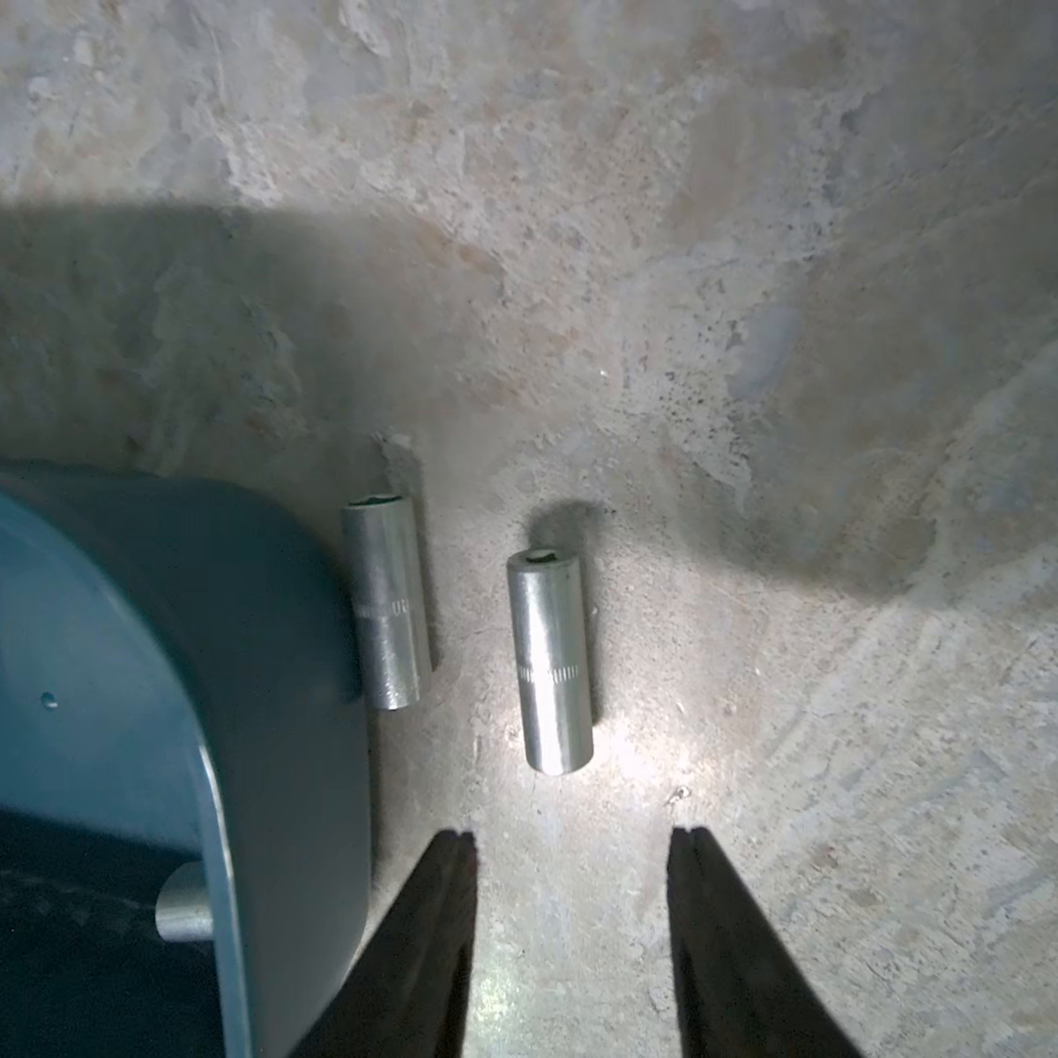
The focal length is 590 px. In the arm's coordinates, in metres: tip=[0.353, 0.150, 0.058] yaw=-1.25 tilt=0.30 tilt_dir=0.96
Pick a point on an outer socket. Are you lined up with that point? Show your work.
Outer socket: at (544, 570)
Spot straight below the gripper: (595, 715)
Gap right in the image ≈ -0.011 m
Gap up in the image ≈ 0.033 m
Image right, in the arm's axes = (cos(yaw), sin(yaw)) = (cos(-1.25), sin(-1.25)) = (0.315, -0.949)
Image up, in the arm's axes = (-sin(yaw), cos(yaw)) = (0.949, 0.315)
Move = gap right × image right + gap up × image up = -0.011 × (0.315, -0.949) + 0.033 × (0.949, 0.315) = (0.028, 0.021) m
Target = tip + move = (0.353, 0.150) + (0.028, 0.021) = (0.381, 0.171) m
Length of the move = √(0.028² + 0.021²) = 0.035 m
Lined up (within 0.02 m)? 0.035 ≥ 0.02, so no
